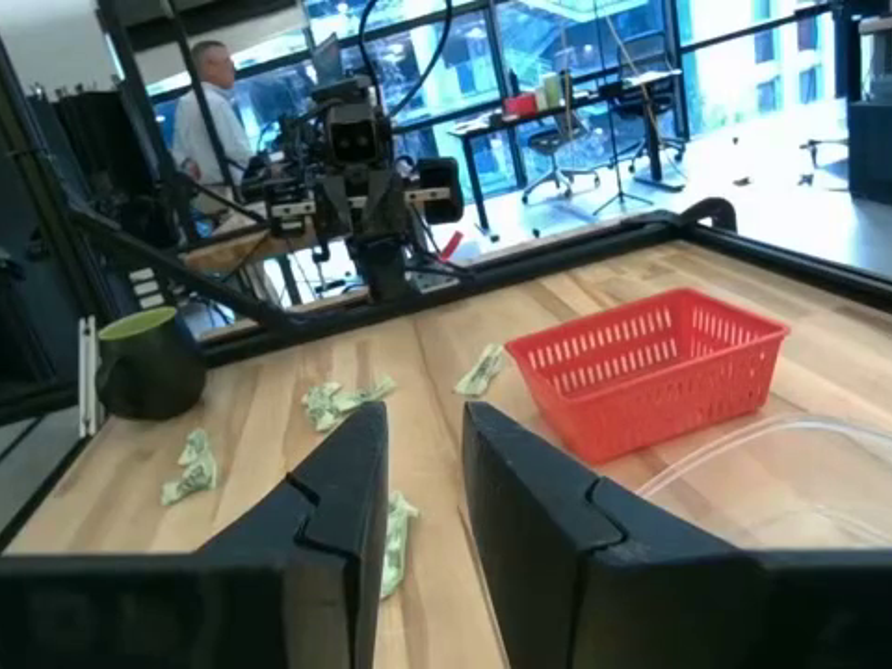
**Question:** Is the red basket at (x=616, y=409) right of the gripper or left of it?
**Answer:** right

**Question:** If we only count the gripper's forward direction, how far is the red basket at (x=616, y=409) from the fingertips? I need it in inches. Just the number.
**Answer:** 9.1

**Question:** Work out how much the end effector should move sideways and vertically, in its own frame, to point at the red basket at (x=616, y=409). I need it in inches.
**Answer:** 5.2 right and 4.6 down

